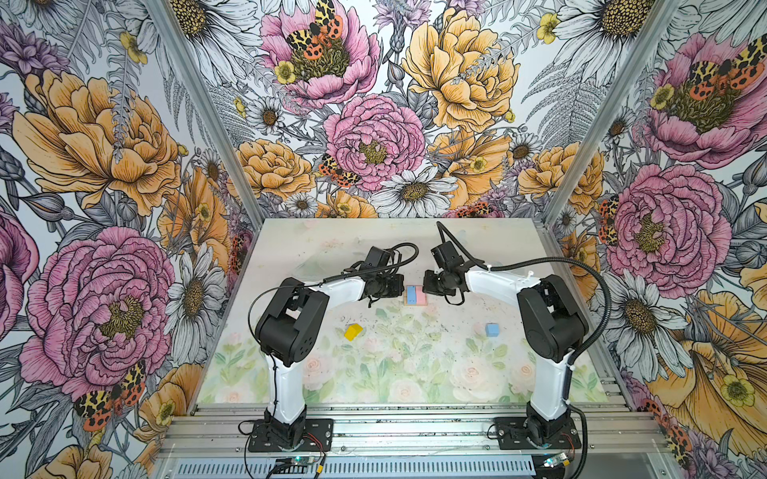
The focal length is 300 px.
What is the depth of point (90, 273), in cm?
56.2
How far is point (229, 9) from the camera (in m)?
0.739
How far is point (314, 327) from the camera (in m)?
0.531
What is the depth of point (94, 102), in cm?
56.9
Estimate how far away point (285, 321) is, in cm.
53.4
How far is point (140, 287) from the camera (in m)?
0.676
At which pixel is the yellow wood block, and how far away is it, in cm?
(354, 329), 91.9 cm
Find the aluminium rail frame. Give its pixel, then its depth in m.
(391, 430), 0.775 m
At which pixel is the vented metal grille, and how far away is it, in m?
(180, 468), 0.710 m
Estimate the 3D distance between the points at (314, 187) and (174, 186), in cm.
45.5
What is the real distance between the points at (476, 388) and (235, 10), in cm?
114.2
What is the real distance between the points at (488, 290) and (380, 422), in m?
0.450
